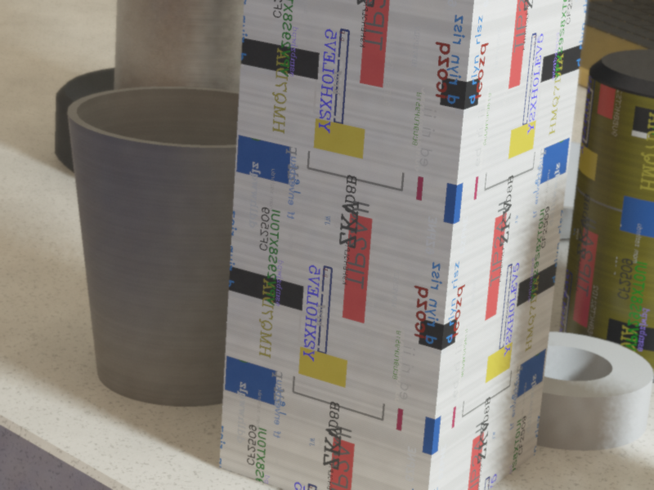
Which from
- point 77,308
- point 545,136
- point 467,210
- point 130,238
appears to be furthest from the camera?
point 77,308

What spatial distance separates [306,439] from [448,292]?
0.071 metres

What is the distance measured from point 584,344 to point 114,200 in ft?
0.574

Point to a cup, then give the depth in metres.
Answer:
[157,236], 0.569 metres

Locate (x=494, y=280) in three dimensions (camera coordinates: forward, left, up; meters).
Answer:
(0.518, -0.049, -0.010)

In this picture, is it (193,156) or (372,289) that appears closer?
(372,289)

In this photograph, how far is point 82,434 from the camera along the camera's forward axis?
1.867 feet

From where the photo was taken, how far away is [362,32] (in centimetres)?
48.8

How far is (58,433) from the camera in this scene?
1.867 feet

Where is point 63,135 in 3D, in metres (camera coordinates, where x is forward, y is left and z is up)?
(0.850, 0.126, 0.052)

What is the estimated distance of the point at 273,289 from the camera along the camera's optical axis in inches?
20.64

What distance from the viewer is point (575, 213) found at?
2.154 ft

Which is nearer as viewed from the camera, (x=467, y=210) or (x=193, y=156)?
(x=467, y=210)

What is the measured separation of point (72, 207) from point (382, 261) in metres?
0.327

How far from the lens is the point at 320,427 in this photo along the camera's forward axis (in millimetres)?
527

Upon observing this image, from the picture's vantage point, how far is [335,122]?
0.499m

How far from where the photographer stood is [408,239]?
49.5cm

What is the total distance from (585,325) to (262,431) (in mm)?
163
